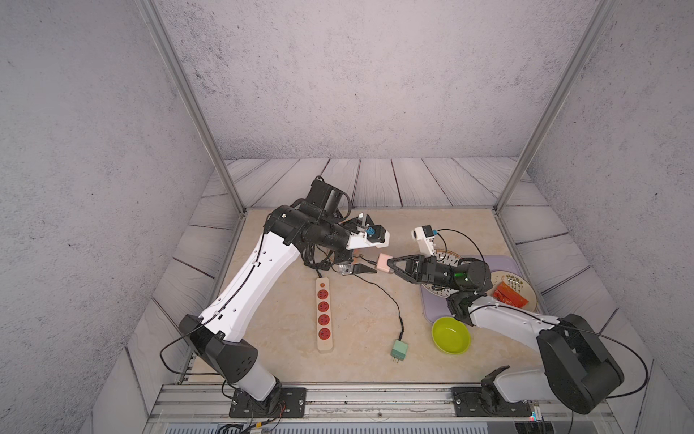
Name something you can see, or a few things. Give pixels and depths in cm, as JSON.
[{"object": "lime green bowl", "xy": [452, 336], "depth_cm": 86.6}]
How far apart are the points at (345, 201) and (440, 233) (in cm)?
62.8
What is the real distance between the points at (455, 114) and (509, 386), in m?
0.82
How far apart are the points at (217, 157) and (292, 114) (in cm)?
34.3
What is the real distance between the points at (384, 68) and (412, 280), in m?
0.65
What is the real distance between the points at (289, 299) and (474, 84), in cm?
93.8
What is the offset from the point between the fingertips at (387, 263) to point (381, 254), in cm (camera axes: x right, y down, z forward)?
-1.4, -2.0, 0.3
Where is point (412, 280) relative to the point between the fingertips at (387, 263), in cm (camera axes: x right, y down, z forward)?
5.7, 3.8, -1.7
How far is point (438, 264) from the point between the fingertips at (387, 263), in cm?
12.8
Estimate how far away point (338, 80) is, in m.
0.87
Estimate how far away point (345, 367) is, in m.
0.81
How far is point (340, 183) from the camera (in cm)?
116.5
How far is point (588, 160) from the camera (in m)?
0.79
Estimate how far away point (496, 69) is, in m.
0.84
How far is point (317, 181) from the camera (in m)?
0.54
